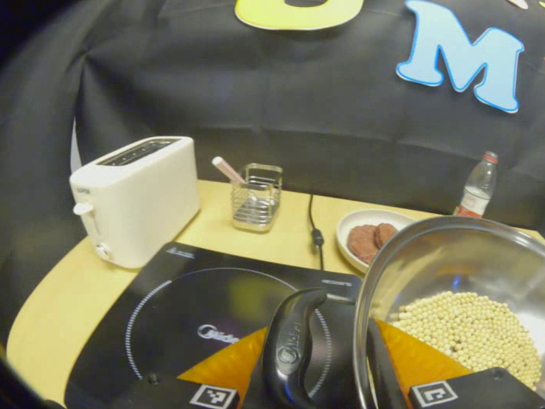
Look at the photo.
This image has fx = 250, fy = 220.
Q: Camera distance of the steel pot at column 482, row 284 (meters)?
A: 0.183
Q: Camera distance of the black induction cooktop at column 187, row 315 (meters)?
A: 0.232
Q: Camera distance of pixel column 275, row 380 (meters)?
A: 0.077
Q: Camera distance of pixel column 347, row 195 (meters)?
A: 0.603
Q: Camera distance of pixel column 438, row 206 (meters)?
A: 0.558
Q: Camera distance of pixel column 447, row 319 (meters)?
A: 0.163
